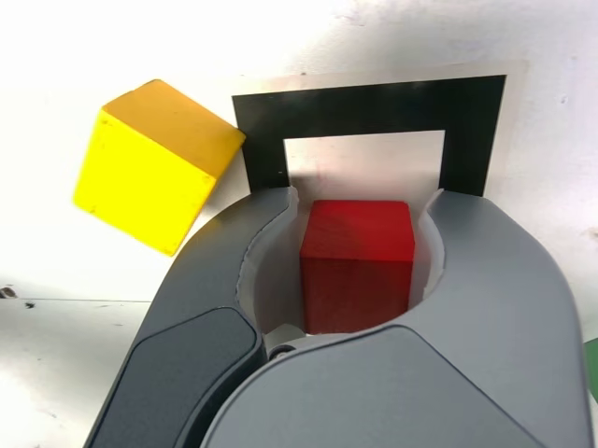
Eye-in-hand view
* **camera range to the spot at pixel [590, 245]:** 0.16 m
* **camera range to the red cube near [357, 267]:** 0.12 m
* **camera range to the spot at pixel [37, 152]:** 0.16 m
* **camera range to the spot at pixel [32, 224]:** 0.19 m
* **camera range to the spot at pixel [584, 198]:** 0.14 m
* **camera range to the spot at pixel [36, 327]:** 0.24 m
